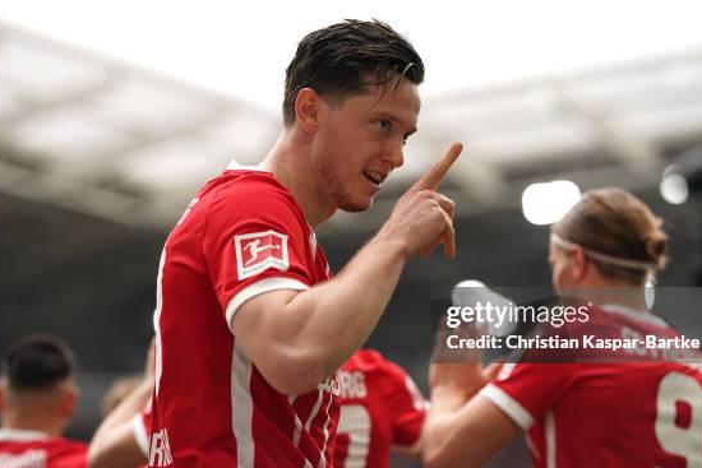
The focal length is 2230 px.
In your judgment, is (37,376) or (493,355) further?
(37,376)

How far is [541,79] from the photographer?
1030 inches

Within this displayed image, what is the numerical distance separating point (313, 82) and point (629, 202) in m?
1.84

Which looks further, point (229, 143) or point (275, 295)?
point (229, 143)

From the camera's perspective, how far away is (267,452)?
4.01m

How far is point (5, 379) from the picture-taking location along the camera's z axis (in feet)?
28.8

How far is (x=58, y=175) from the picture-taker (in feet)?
106

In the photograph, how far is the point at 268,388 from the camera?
4031mm

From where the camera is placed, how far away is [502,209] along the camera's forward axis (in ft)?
116

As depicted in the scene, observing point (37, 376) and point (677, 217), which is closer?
point (37, 376)

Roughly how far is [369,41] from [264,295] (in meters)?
0.89

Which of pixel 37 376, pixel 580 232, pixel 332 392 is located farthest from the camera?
pixel 37 376

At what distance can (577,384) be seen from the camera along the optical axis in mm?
5723

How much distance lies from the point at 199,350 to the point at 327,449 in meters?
0.51

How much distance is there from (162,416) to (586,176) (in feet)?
92.8

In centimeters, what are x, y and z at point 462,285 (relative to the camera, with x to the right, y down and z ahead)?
(30, 14, 595)

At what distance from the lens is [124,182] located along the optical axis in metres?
33.9

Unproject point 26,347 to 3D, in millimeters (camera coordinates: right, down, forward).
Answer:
(-1259, 440, 8661)

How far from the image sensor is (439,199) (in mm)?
4113

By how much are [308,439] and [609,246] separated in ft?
6.35

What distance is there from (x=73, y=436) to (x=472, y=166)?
831 cm

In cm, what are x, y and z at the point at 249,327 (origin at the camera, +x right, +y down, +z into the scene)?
(-17, 15, 366)

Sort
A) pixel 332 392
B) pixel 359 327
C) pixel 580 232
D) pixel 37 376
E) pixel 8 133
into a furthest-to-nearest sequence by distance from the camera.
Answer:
1. pixel 8 133
2. pixel 37 376
3. pixel 580 232
4. pixel 332 392
5. pixel 359 327
